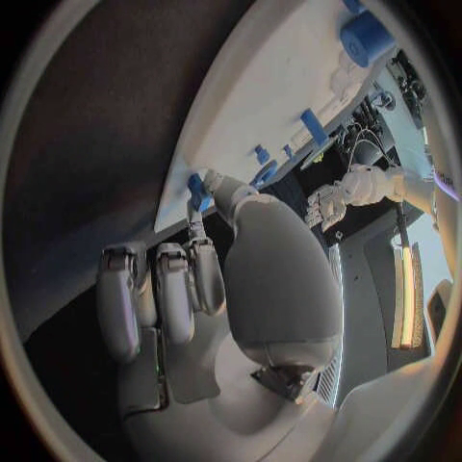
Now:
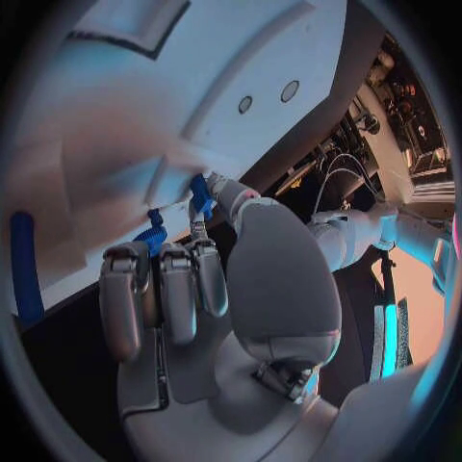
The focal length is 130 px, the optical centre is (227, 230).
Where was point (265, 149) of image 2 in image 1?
[325, 124]
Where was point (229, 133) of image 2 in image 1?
[325, 116]
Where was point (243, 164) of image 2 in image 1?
hidden
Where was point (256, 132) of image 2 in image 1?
[329, 116]
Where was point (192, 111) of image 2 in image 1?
[324, 107]
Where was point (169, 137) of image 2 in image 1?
[316, 113]
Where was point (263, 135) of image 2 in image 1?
[329, 117]
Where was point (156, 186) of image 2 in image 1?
[302, 131]
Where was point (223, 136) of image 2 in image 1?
[323, 117]
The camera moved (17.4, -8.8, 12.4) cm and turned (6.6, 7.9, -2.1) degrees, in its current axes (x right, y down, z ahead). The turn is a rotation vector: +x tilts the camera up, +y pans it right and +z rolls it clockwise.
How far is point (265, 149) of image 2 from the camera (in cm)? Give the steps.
In image 1: (325, 124)
Lens distortion: too large to triangulate
Depth: about 17.5 cm
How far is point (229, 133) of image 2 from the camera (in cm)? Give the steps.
In image 1: (325, 116)
Lens distortion: too large to triangulate
Depth: about 9.8 cm
